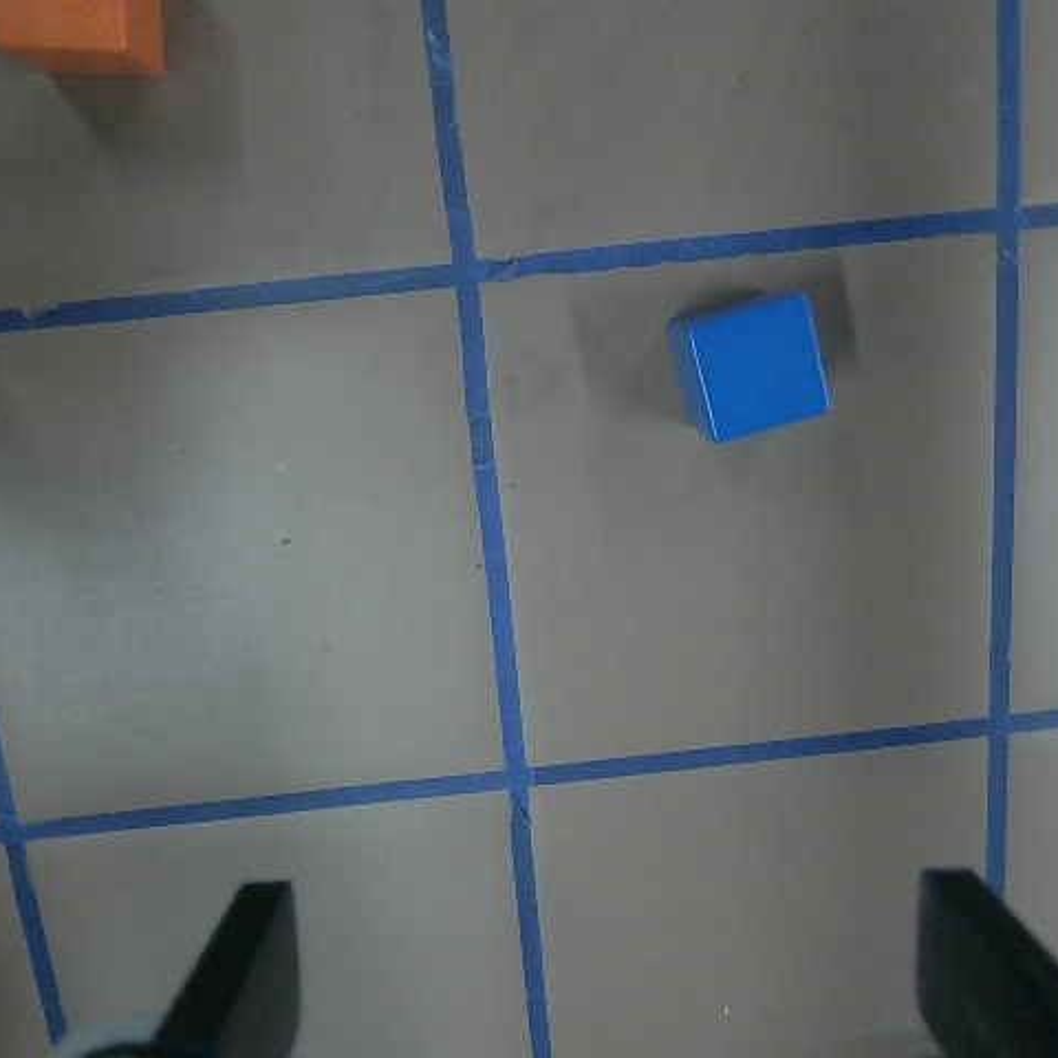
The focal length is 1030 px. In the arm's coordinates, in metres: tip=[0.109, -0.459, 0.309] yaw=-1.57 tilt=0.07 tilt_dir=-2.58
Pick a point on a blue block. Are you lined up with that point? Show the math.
Blue block: at (748, 358)
Spot straight below the gripper: (525, 539)
Offset right in the image ~ 0.088 m
Offset up in the image ~ 0.080 m
Image right, in the arm's axes = (cos(yaw), sin(yaw)) = (cos(-1.57), sin(-1.57)) = (0.001, -1.000)
Image up, in the arm's axes = (-sin(yaw), cos(yaw)) = (1.000, 0.001)
Move = offset right * image right + offset up * image up = 0.088 * (0.001, -1.000) + 0.080 * (1.000, 0.001) = (0.080, -0.088) m
Goal = tip + move = (0.109, -0.459) + (0.080, -0.088) = (0.189, -0.547) m
Length of the move = sqrt(0.080**2 + (-0.088)**2) = 0.119 m
Lined up (within 0.02 m)? 0.119 >= 0.02, so no
